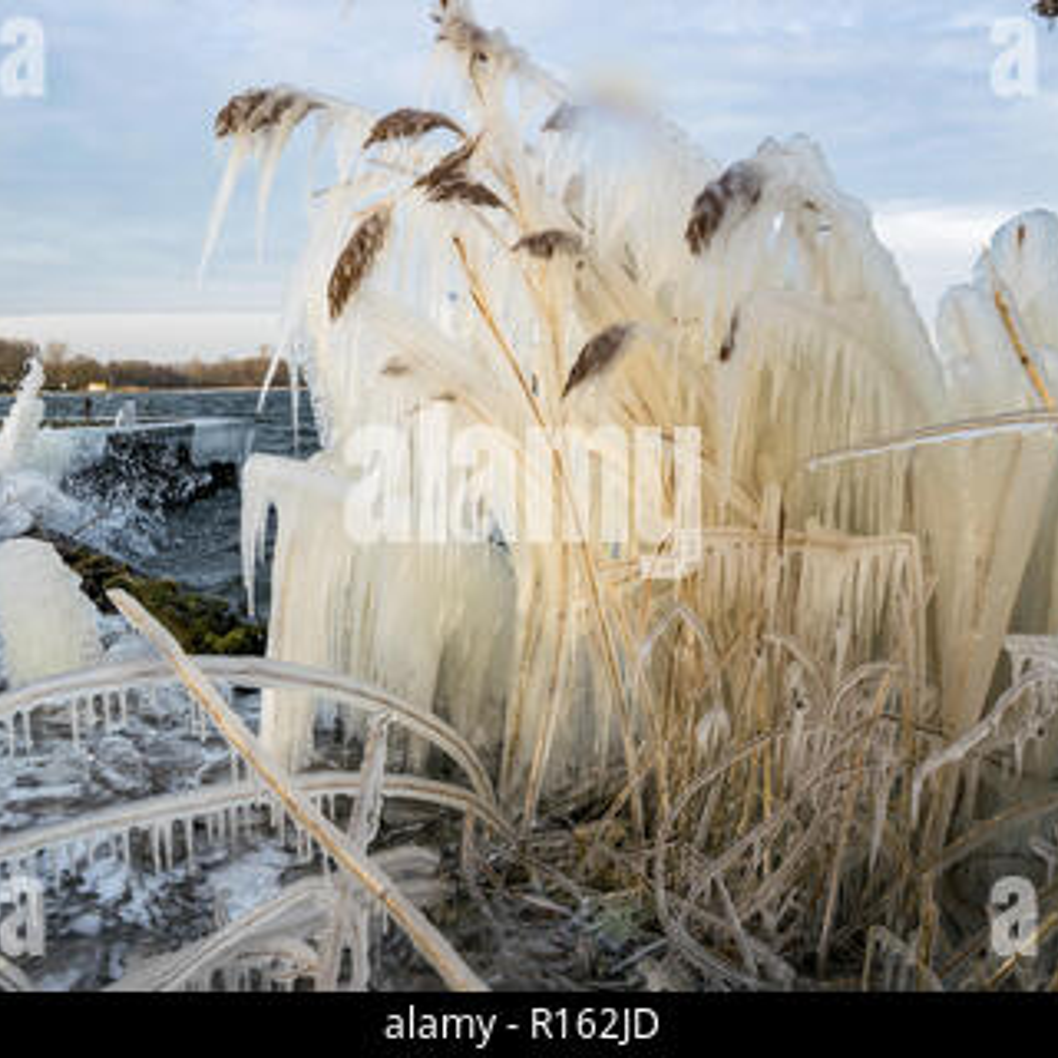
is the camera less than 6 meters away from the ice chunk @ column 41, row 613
Yes.

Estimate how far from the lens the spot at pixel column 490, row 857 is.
2.30 meters.

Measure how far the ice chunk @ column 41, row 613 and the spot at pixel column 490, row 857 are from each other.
1.56 meters.

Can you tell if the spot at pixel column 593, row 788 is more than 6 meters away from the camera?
No.

